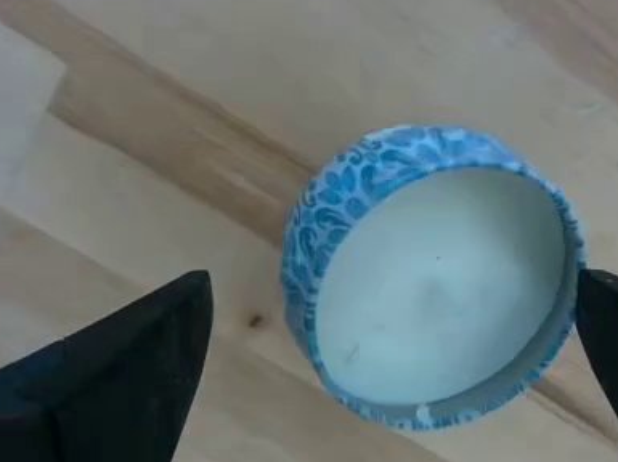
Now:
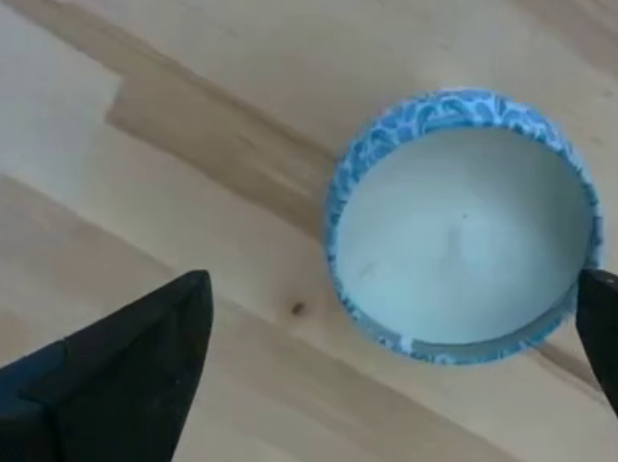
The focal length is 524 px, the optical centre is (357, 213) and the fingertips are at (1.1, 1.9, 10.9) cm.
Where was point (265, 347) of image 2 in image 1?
[221, 362]
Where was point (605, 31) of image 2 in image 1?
[590, 39]
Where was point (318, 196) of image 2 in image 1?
[280, 200]
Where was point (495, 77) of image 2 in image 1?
[478, 89]
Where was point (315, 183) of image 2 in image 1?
[276, 186]
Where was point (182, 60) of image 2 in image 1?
[133, 46]
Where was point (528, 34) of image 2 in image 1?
[514, 41]
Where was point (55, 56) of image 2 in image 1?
out of view
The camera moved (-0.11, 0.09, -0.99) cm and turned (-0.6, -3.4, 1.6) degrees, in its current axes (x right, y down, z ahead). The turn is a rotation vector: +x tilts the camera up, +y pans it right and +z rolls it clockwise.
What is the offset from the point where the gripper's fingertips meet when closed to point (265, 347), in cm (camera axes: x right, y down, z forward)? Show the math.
Same point in image 1: (221, 362)
Lens distortion: small, but the parallax is too slight for a reliable depth
Estimated depth ≈ 16.7 cm
Right of the camera = (x - centre x) × depth / focal length = (265 - 357) × 16.7 / 524 = -2.9 cm
Down from the camera = (y - centre y) × depth / focal length = (347 - 213) × 16.7 / 524 = 4.3 cm
Offset = (right, down, depth) - fingertips = (-2.9, 4.3, 16.7) - (1.1, 1.9, 10.9) = (-4.0, 2.4, 5.8) cm
Between the fingers? no
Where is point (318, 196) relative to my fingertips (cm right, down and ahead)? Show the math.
Same point in image 1: (280, 200)
Lens distortion: small
Corrected for the turn = (280, 200) rotated by (0.6, 3.4, -1.6) degrees = (311, 196)
Disparity in x = 311 - 318 = -7 px, too small to triangulate
Estimated depth ≈ 14.9 cm
Right of the camera = (x - centre x) × depth / focal length = (318 - 357) × 14.9 / 524 = -1.1 cm
Down from the camera = (y - centre y) × depth / focal length = (196 - 213) × 14.9 / 524 = -0.5 cm
Offset = (right, down, depth) - fingertips = (-1.1, -0.5, 14.9) - (1.1, 1.9, 10.9) = (-2.2, -2.4, 4.0) cm
Between the fingers? no
